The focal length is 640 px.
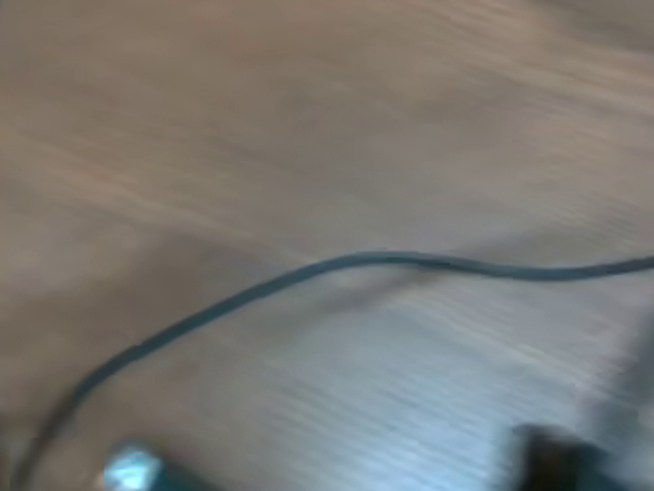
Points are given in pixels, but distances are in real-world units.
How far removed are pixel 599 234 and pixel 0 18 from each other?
0.866 feet

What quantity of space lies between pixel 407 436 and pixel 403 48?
16.2 centimetres

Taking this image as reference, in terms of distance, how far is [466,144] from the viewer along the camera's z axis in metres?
0.271

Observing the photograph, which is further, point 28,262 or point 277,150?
point 277,150

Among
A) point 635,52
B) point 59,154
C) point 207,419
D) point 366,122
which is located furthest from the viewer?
point 635,52

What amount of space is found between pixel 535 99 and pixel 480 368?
0.121 meters

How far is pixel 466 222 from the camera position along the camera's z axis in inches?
10.19

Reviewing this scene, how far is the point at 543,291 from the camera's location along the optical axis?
25.4 cm

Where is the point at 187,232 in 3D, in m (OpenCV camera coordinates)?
(-0.053, -0.005, 0.239)

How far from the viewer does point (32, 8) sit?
0.260 meters

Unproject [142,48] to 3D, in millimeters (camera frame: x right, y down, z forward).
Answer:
(-78, -84, 262)

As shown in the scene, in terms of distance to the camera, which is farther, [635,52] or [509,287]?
[635,52]

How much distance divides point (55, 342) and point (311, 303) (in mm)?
93

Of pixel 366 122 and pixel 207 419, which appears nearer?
pixel 207 419

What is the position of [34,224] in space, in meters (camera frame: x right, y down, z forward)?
(-0.110, -0.008, 0.230)

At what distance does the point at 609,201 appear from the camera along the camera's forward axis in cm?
27.2

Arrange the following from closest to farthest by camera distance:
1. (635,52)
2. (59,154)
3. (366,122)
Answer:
1. (59,154)
2. (366,122)
3. (635,52)

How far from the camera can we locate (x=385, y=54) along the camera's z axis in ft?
0.917

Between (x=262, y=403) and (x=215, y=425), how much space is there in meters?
0.018

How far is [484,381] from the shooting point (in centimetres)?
23.9

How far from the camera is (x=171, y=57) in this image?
0.861 ft

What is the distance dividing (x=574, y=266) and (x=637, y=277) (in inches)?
1.00

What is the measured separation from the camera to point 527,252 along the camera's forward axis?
259 millimetres
